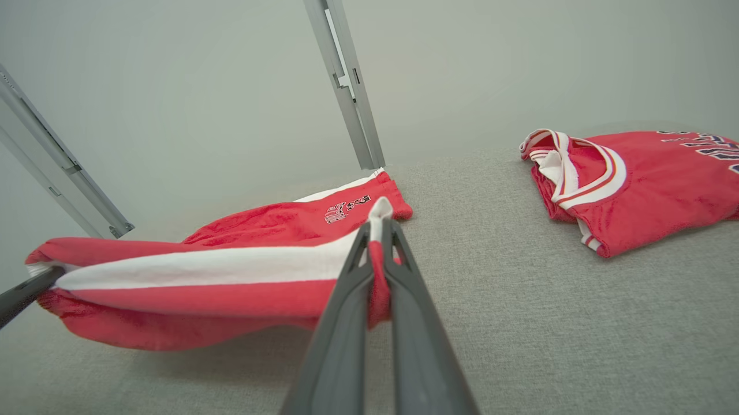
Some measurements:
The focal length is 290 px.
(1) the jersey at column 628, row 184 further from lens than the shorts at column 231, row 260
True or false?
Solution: True
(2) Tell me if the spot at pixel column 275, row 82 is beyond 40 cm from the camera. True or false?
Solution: True
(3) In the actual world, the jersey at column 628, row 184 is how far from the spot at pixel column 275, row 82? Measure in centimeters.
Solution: 73.7 cm
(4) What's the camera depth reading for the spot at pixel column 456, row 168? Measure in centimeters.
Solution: 40.7 cm
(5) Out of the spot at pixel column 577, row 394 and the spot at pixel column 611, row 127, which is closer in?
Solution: The spot at pixel column 577, row 394
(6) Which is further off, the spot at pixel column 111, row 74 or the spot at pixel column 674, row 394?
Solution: The spot at pixel column 111, row 74
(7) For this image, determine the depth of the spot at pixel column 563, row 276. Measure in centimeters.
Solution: 21.3 cm
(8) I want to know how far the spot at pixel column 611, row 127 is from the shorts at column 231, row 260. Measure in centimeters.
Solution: 52.7 cm
